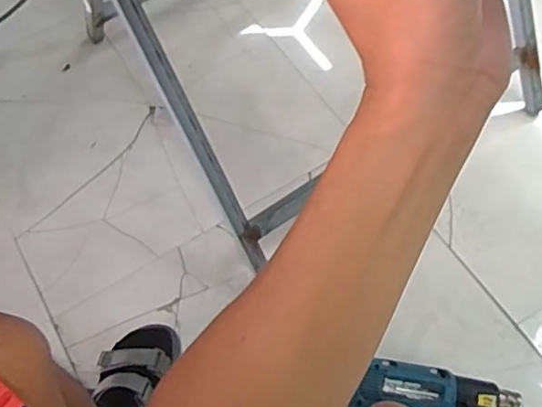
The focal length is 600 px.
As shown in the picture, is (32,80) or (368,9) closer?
(368,9)

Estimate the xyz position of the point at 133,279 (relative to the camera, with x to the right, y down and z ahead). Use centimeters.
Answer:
(-22.4, 12.5, 98.4)

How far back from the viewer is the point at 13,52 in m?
1.25

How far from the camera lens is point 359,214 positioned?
23.6 centimetres

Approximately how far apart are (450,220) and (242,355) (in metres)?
0.80

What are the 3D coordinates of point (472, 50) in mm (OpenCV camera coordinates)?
(69, -52, 207)

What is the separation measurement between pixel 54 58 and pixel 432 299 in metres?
0.88

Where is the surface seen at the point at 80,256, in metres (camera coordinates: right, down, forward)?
(-0.318, 0.089, 1.006)

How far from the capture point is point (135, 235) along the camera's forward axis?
1.02 m

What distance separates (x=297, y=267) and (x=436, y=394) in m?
0.63

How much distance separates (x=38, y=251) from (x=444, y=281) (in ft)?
2.19

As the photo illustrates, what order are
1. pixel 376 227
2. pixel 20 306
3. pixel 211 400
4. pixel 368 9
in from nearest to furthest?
pixel 368 9
pixel 376 227
pixel 211 400
pixel 20 306

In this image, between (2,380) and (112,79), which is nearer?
(2,380)

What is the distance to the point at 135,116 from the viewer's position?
113.8 cm

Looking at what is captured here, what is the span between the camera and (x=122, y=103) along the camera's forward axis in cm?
115.7

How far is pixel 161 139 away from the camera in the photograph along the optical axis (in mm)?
1121

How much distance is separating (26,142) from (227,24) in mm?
463

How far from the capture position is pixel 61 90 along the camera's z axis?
119.1cm

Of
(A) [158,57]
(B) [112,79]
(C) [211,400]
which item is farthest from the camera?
(B) [112,79]

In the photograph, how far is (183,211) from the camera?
3.387 feet

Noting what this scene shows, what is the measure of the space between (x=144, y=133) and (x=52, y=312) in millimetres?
365

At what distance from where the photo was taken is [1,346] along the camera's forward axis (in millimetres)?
424
